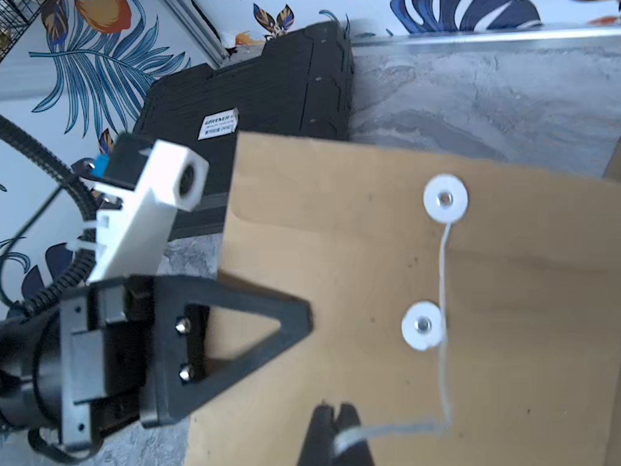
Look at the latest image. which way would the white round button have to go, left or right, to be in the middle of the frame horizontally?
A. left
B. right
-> A
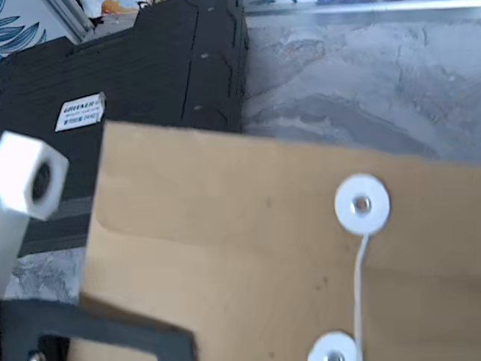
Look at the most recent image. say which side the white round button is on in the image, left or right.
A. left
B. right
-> B
